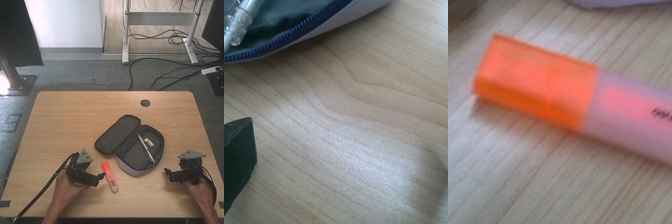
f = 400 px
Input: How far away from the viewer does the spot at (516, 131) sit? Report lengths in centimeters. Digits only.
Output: 14.4
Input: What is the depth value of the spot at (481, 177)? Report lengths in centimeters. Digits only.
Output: 13.5
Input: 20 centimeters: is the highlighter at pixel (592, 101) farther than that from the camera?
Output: no
